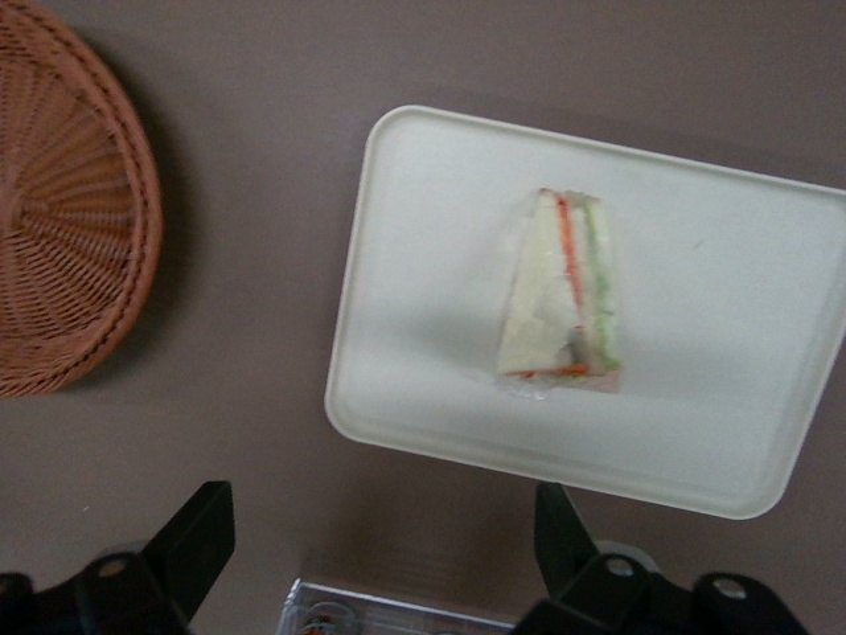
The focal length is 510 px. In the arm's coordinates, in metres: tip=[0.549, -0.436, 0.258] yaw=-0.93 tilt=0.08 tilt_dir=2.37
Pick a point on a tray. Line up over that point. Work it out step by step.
Tray: at (411, 265)
Going straight down, the gripper lands at: (435, 333)
Error right in the image: about -0.018 m
Error up in the image: about 0.055 m
Image right, in the arm's axes = (cos(yaw), sin(yaw)) = (cos(-0.93), sin(-0.93)) = (0.598, -0.802)
Image up, in the arm's axes = (-sin(yaw), cos(yaw)) = (0.802, 0.598)
Move = error right * image right + error up * image up = -0.018 * (0.598, -0.802) + 0.055 * (0.802, 0.598) = (0.033, 0.047) m
Goal = tip + move = (0.549, -0.436) + (0.033, 0.047) = (0.582, -0.389) m
Distance to move = sqrt(0.033^2 + 0.047^2) = 0.057 m
Already lined up (within 0.02 m)? 0.057 >= 0.02, so no
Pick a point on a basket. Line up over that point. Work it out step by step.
Basket: at (54, 212)
Going straight down, the gripper lands at: (435, 333)
Error right in the image: about -0.300 m
Error up in the image: about 0.099 m
Image right, in the arm's axes = (cos(yaw), sin(yaw)) = (cos(-0.93), sin(-0.93)) = (0.598, -0.802)
Image up, in the arm's axes = (-sin(yaw), cos(yaw)) = (0.802, 0.598)
Move = error right * image right + error up * image up = -0.300 * (0.598, -0.802) + 0.099 * (0.802, 0.598) = (-0.100, 0.300) m
Goal = tip + move = (0.549, -0.436) + (-0.100, 0.300) = (0.449, -0.136) m
Distance to move = sqrt((-0.100)^2 + 0.300^2) = 0.316 m
Already lined up (within 0.02 m)? 0.316 >= 0.02, so no
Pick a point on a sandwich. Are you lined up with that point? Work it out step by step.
Sandwich: at (563, 299)
Going straight down, the gripper lands at: (435, 333)
Error right in the image: about 0.099 m
Error up in the image: about 0.029 m
Image right, in the arm's axes = (cos(yaw), sin(yaw)) = (cos(-0.93), sin(-0.93)) = (0.598, -0.802)
Image up, in the arm's axes = (-sin(yaw), cos(yaw)) = (0.802, 0.598)
Move = error right * image right + error up * image up = 0.099 * (0.598, -0.802) + 0.029 * (0.802, 0.598) = (0.082, -0.062) m
Goal = tip + move = (0.549, -0.436) + (0.082, -0.062) = (0.631, -0.498) m
Distance to move = sqrt(0.082^2 + (-0.062)^2) = 0.103 m
Lined up (within 0.02 m)? 0.103 >= 0.02, so no
